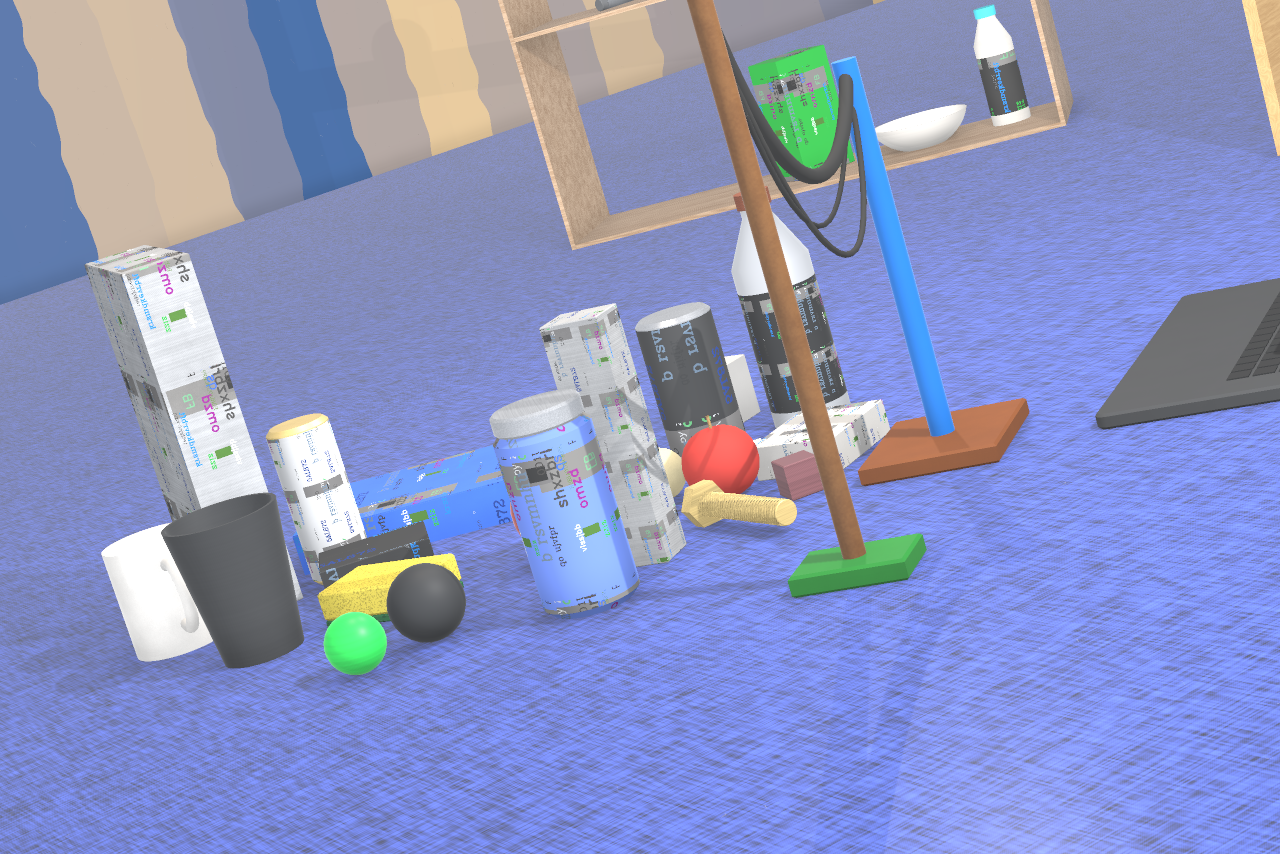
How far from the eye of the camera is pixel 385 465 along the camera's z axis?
237.0cm

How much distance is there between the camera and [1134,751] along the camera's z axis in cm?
118.5

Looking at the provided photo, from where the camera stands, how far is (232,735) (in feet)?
5.389

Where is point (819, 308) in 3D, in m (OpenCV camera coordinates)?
(0.151, -0.100, 2.018)

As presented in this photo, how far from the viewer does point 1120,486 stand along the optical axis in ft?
5.291

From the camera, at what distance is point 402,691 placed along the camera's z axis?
162.9cm

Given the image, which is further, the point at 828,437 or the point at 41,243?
the point at 41,243

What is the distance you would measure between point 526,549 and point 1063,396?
47.1 centimetres

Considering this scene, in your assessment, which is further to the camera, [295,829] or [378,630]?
[378,630]

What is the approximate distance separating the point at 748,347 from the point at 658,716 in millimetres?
1024

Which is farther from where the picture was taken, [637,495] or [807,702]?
[637,495]

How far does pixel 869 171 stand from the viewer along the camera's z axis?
1.770 m

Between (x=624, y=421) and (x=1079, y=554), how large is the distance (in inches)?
14.67

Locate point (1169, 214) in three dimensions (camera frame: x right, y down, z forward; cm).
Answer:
(54.3, -21.8, 246.3)

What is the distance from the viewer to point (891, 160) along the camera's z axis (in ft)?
11.058

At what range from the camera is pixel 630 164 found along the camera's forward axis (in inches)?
169.77

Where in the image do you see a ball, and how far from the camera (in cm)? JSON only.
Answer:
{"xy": [426, 602], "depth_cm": 169.2}

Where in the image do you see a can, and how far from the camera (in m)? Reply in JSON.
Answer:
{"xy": [315, 486], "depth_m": 1.946}

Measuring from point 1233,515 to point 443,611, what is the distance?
0.553 metres
